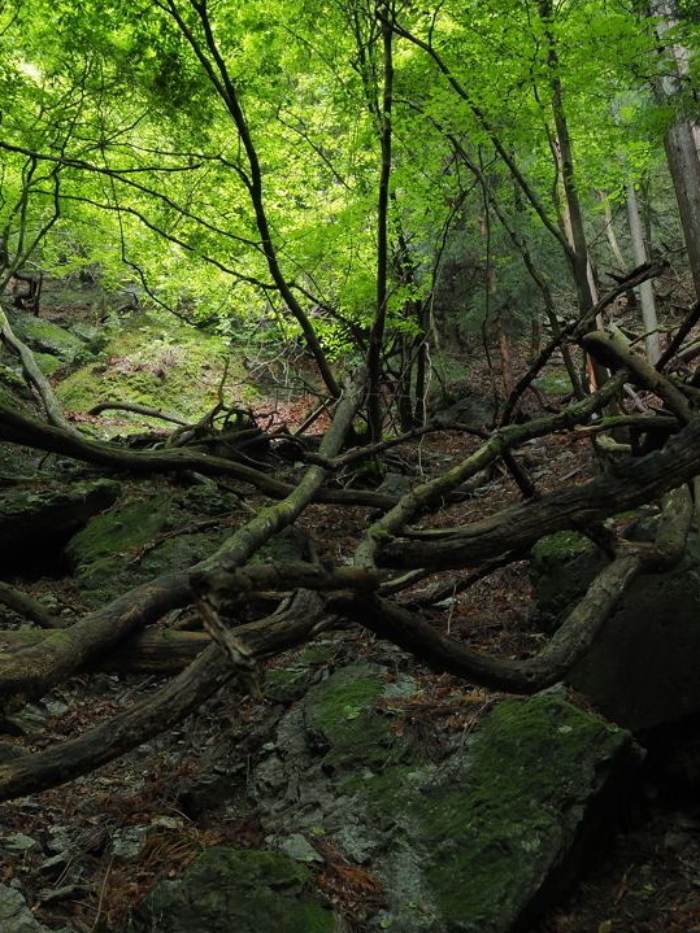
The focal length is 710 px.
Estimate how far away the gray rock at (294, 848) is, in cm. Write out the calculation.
Edges: (269, 835), (324, 861)
Actual size ~ 30.7 cm
Size in the image = sqrt((324 - 269)**2 + (861 - 835)**2) = 61 px
Depth = focal length * actual size / size in the image = 710 * 30.7 / 61 = 357.3 cm
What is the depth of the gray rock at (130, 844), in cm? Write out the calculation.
Edges: (109, 844), (145, 844)
Actual size ~ 19.4 cm
Size in the image = 145 - 109 = 36 px
Depth = focal length * actual size / size in the image = 710 * 19.4 / 36 = 382.6 cm
